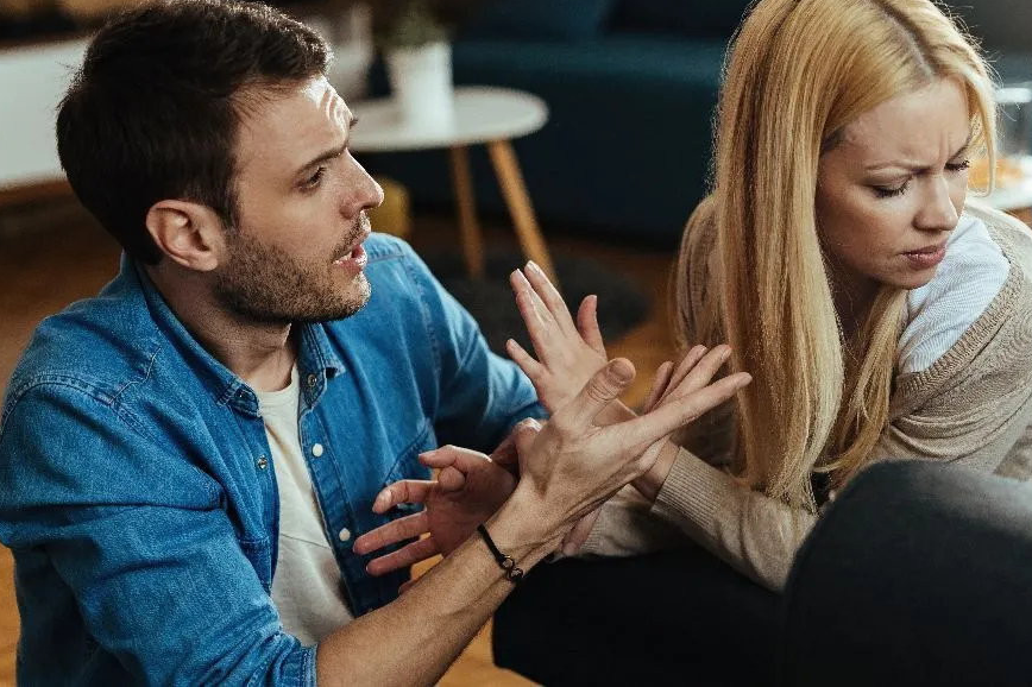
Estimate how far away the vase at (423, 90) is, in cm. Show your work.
Edge pixels: (428, 43), (428, 129)
Real span ≈ 21.7 cm
Span in the image = 129 − 43 = 86 px
Focal length ≈ 1610 px
Depth = focal length × real span ÷ span in the image = 1610 × 21.7 ÷ 86 = 406.2 cm
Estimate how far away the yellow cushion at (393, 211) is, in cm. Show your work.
Edge pixels: (391, 179), (391, 235)
Real span ≈ 16.1 cm
Span in the image = 235 − 179 = 56 px
Depth = focal length × real span ÷ span in the image = 1610 × 16.1 ÷ 56 = 462.9 cm
